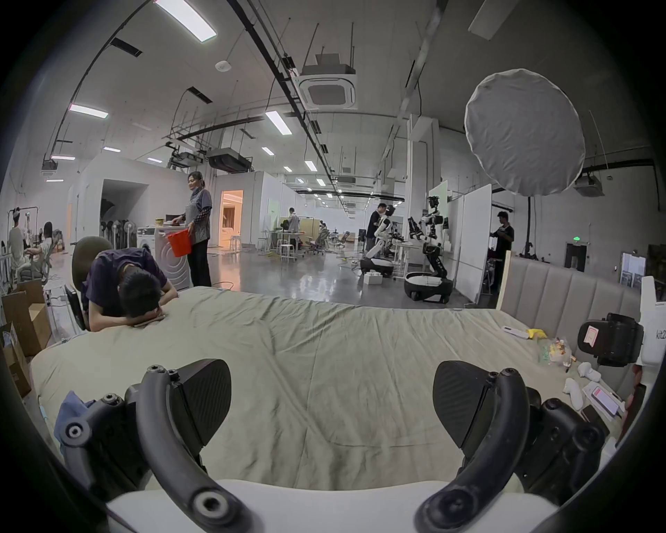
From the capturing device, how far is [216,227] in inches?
263.88

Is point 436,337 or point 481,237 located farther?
point 481,237

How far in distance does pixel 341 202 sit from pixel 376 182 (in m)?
1.685

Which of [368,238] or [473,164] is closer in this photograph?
[368,238]

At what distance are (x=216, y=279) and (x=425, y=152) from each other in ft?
21.937

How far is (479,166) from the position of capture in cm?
543.5

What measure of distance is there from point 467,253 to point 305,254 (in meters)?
4.836

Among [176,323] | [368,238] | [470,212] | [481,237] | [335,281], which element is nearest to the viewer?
[176,323]

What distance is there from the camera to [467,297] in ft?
8.717

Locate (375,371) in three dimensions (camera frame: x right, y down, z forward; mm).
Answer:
(118, 294, 499)

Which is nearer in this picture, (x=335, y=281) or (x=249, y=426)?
(x=249, y=426)

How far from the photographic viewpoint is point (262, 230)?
681.4 cm

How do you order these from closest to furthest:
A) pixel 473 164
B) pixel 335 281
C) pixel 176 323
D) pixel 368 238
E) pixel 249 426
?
pixel 249 426
pixel 176 323
pixel 335 281
pixel 368 238
pixel 473 164

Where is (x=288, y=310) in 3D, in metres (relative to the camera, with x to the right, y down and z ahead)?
(-0.208, 0.199, 0.894)

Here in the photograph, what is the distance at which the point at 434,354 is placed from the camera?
1.905 feet

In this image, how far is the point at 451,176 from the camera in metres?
5.637

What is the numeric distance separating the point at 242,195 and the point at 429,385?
25.902 feet

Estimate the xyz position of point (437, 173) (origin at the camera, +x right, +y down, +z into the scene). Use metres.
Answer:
(3.309, -2.974, 5.261)

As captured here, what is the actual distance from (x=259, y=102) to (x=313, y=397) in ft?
20.174

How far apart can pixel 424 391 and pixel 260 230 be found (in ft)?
23.352

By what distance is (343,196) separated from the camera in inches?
279.62

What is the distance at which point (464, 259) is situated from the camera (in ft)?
9.551

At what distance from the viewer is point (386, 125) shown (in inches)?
210.89
